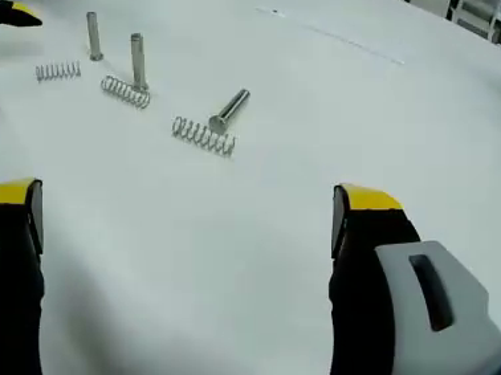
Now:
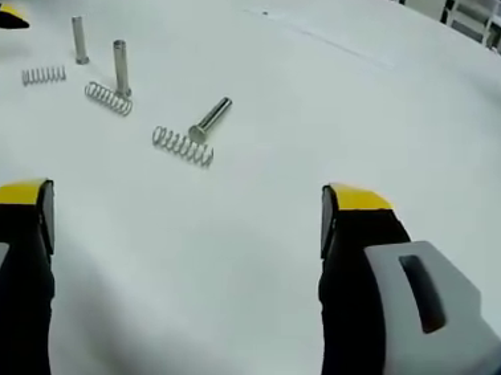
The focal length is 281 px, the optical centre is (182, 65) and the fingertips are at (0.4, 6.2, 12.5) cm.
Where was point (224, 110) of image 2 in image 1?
[243, 100]
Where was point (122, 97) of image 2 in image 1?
[139, 90]
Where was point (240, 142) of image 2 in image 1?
[260, 133]
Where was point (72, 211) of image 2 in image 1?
[77, 206]
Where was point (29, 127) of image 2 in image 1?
[44, 122]
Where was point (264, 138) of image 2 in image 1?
[282, 128]
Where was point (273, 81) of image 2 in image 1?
[287, 75]
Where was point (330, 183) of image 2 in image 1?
[342, 183]
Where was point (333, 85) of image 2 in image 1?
[345, 79]
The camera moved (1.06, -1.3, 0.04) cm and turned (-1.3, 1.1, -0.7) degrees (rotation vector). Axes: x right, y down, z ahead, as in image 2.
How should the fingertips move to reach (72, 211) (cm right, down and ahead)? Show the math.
Match in image 1: (77, 206)
Lens distortion: too large to triangulate
Depth ≈ 16.5 cm
Right of the camera ≈ -7.6 cm
Down from the camera ≈ 10.1 cm
Offset = (right, down, depth) − fingertips = (-7.6, 10.1, 16.5) − (0.4, 6.2, 12.5) = (-8.0, 3.9, 4.0) cm
Between the fingers? no
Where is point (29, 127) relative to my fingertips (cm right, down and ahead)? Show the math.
Match in image 1: (44, 122)
Lens distortion: too large to triangulate
Depth ≈ 22.8 cm
Right of the camera ≈ -14.1 cm
Down from the camera ≈ 5.8 cm
Offset = (right, down, depth) − fingertips = (-14.1, 5.8, 22.8) − (0.4, 6.2, 12.5) = (-14.5, -0.4, 10.3) cm
Between the fingers? no
